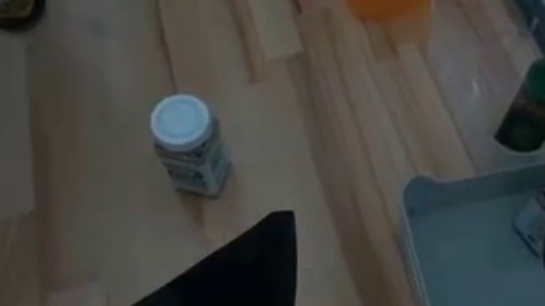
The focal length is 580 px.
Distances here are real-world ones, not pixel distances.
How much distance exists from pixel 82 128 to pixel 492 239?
1.312 feet

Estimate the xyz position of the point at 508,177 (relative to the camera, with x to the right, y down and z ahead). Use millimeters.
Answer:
(205, 22, 482)

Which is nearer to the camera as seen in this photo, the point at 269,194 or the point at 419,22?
the point at 269,194

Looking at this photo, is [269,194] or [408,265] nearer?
[408,265]

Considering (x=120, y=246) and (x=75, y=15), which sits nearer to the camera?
(x=120, y=246)

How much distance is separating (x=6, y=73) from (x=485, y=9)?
50.8cm

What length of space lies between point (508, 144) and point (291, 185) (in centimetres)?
21.1

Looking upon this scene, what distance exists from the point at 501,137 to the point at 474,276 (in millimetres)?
138

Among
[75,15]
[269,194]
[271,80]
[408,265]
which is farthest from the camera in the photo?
[75,15]

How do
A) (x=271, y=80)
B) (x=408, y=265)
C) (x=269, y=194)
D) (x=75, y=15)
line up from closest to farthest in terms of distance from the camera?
(x=408, y=265), (x=269, y=194), (x=271, y=80), (x=75, y=15)

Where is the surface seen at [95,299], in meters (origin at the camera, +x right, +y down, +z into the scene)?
(-0.144, 0.122, 0.518)

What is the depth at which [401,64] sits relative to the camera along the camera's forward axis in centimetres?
60.3

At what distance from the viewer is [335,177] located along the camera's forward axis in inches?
21.70

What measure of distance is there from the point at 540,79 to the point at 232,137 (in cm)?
29.1

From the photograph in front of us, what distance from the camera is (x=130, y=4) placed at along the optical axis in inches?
25.99

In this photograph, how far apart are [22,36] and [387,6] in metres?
0.383

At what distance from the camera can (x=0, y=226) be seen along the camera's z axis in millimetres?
554

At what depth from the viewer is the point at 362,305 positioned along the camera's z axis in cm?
49.6

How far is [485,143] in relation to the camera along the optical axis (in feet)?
1.818

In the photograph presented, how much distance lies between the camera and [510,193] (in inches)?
20.06

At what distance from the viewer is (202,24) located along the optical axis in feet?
2.110

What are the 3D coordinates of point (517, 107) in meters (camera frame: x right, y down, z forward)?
(0.217, -0.040, 0.487)

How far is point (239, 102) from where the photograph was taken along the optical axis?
0.596 metres
